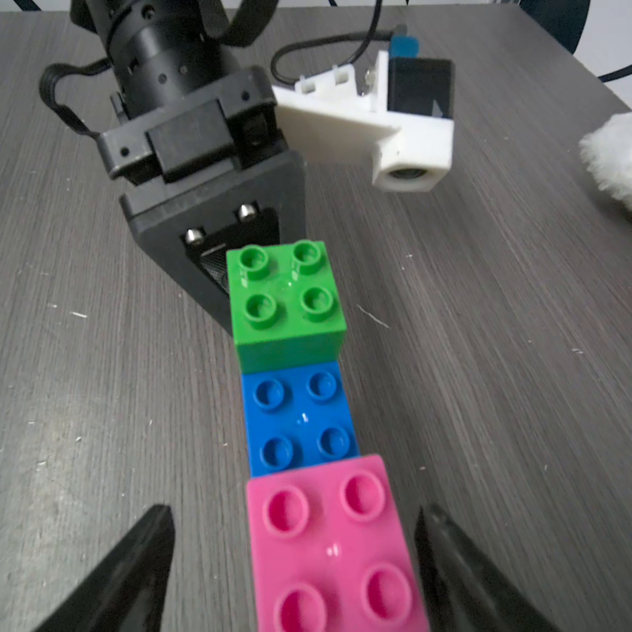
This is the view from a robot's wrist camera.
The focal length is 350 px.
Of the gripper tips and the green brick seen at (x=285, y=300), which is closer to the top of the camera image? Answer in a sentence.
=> The green brick seen at (x=285, y=300) is nearer the top of the camera image than the gripper tips.
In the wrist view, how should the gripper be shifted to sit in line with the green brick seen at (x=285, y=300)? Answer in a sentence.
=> Pointing the fingers straight at the green brick seen at (x=285, y=300) calls for a shift of 7 millimeters to the left and 46 millimeters up.
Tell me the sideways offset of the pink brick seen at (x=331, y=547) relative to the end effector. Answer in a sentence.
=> The lateral offset of the pink brick seen at (x=331, y=547) from the gripper fingertips is 5 millimeters to the right.
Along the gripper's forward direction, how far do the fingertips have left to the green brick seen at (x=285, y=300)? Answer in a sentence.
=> The remaining forward travel before the fingers are even with the green brick seen at (x=285, y=300) is 31 millimeters.
